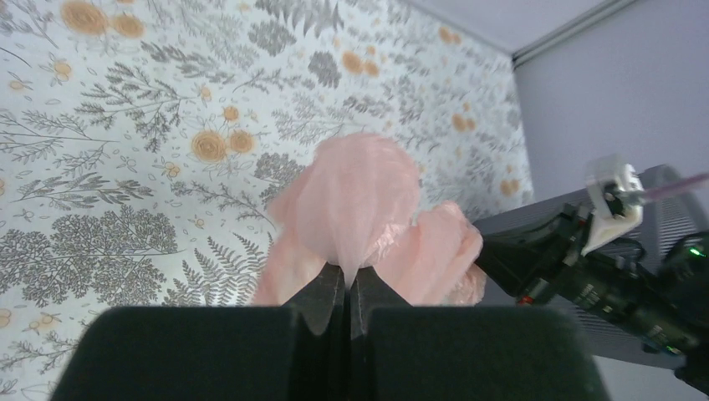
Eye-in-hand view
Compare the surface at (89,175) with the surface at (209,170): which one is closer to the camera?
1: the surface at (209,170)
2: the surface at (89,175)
2
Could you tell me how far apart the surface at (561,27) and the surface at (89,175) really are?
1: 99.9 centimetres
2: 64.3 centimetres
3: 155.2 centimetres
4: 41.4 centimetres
1
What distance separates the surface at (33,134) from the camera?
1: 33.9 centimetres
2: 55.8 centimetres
1
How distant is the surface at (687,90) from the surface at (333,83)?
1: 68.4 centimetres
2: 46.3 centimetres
1
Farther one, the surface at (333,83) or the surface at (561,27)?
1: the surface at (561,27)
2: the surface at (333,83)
1
